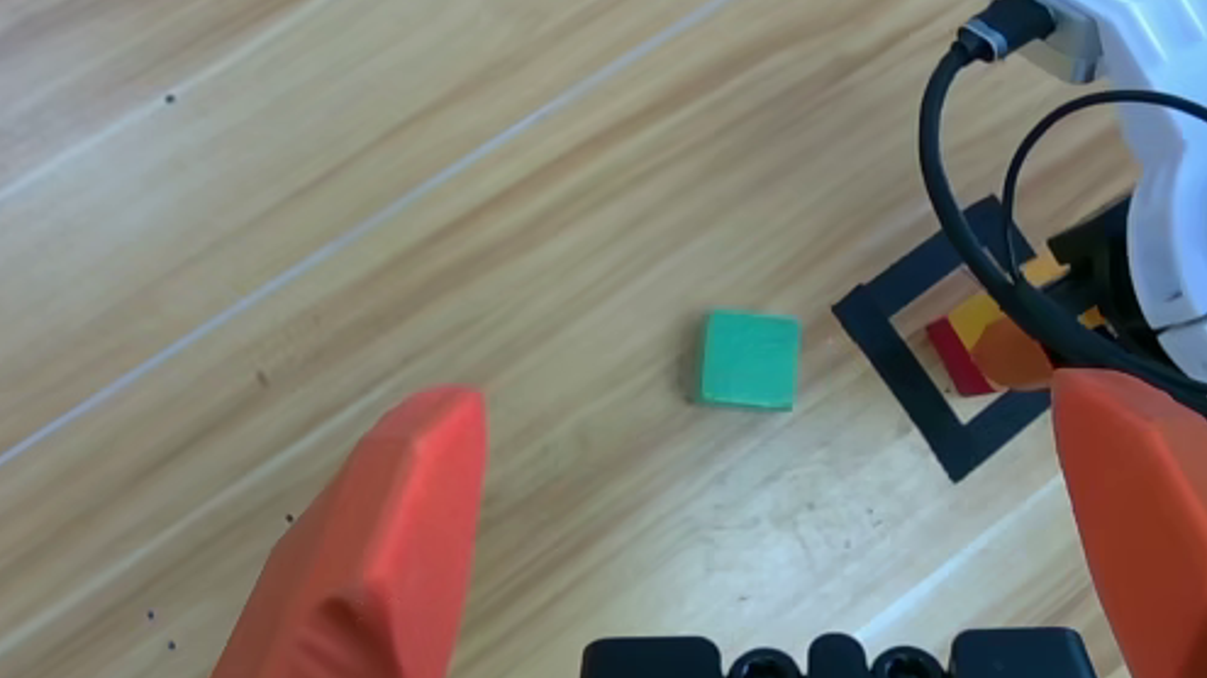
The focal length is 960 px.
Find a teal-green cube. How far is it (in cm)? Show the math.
Location: (744, 362)
Edge pixels: (700, 357), (797, 364)
Apparent size = sqrt((797 - 700)**2 + (364 - 357)**2) = 97 px
Real size ~ 4.2 cm
Depth = focal length * real size / apparent size = 960 * 4.2 / 97 = 41.6 cm
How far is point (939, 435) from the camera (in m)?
0.46
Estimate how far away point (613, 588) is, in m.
0.43
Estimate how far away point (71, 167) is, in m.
0.42
